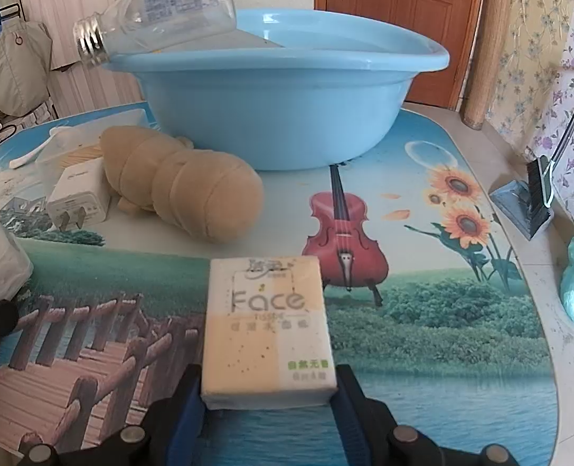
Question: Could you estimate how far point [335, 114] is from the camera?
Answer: 17.1cm.

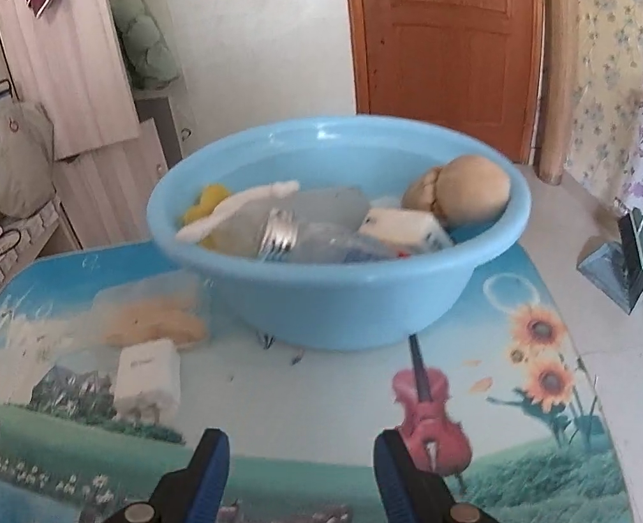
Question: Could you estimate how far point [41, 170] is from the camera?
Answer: 80.5cm.

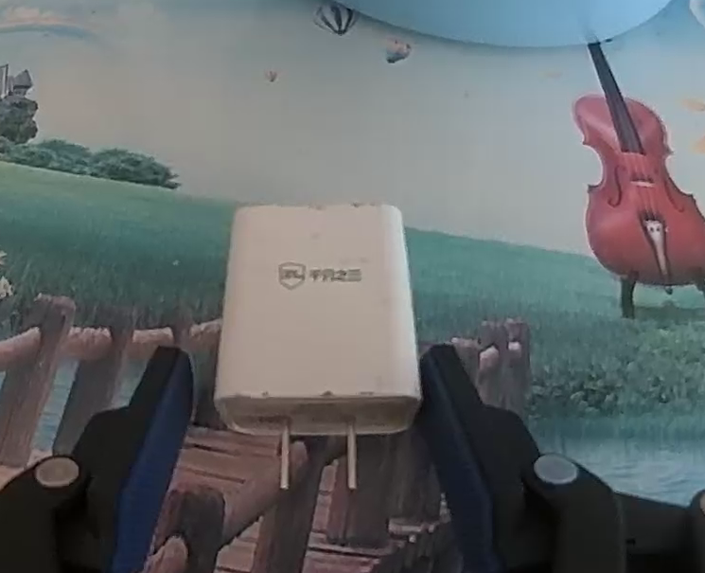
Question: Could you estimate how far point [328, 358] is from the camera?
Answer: 10.3cm.

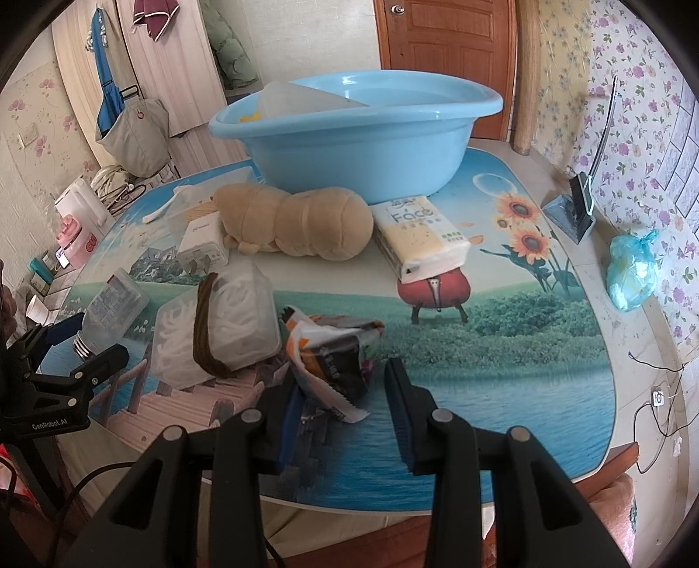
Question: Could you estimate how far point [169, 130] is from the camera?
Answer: 70.4cm.

